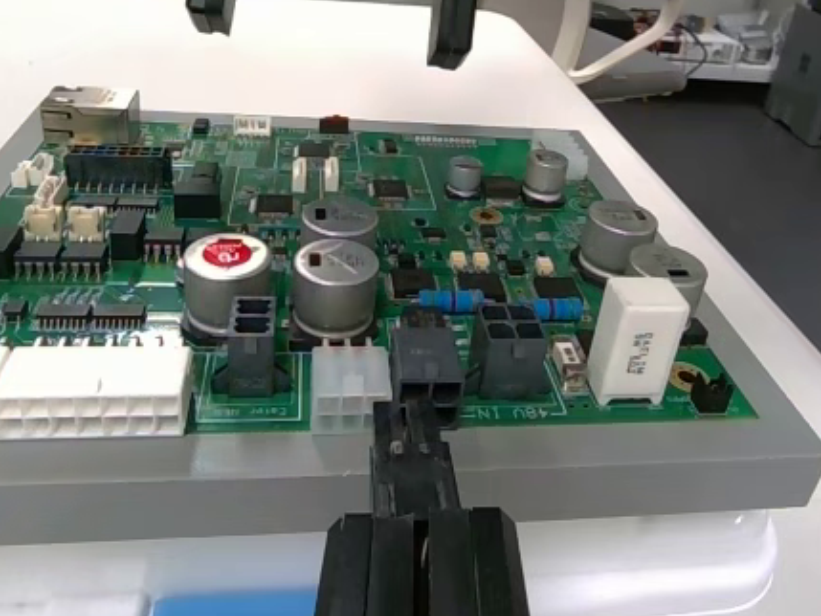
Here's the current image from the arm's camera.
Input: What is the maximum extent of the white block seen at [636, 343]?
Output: 2.5 cm
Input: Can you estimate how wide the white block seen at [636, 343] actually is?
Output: 1.6 cm
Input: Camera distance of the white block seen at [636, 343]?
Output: 14.5 cm
